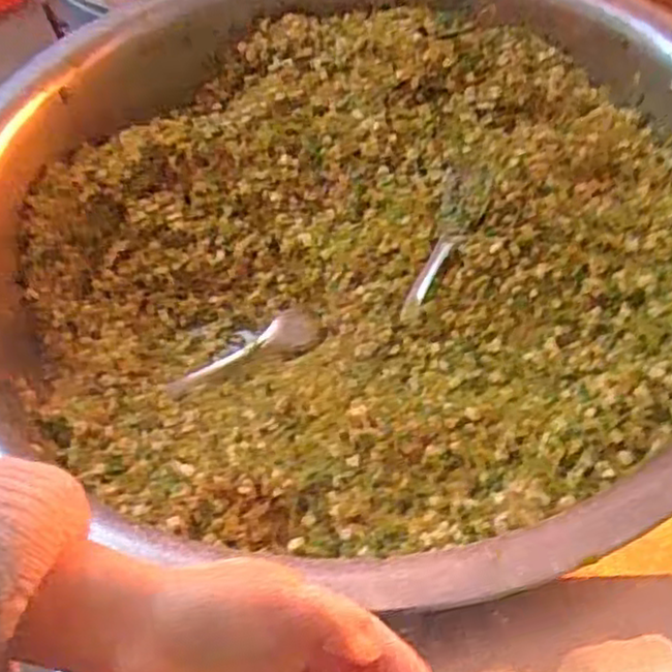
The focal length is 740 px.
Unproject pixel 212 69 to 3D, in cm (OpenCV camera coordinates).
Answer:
(-14.0, -30.4, 87.4)

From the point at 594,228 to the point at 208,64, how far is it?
0.48 m

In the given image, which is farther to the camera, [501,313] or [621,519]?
[501,313]

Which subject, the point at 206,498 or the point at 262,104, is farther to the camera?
the point at 262,104

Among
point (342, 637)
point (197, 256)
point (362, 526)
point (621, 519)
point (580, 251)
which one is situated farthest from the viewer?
point (197, 256)

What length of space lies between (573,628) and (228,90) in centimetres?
69.0

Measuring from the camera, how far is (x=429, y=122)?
2.574 ft

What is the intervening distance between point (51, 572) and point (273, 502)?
0.25 m

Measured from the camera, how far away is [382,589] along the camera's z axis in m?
0.42

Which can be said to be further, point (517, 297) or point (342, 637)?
point (517, 297)

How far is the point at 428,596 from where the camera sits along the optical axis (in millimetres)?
421

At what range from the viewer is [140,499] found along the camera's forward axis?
0.56m

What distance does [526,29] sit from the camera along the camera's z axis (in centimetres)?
82.4

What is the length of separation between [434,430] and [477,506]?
0.07m

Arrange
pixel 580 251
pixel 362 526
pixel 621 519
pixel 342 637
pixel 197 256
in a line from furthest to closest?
pixel 197 256, pixel 580 251, pixel 362 526, pixel 621 519, pixel 342 637

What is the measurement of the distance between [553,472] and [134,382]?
396 mm

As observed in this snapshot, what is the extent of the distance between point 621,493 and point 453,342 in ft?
0.91

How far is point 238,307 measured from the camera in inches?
31.27

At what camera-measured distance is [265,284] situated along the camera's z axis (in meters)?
0.79

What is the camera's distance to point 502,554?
429 mm

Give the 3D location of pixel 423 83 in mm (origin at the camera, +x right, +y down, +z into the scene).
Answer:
(94, -267, 795)

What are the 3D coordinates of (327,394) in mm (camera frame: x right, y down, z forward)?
(-7, 49, 611)

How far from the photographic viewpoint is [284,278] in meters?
0.79
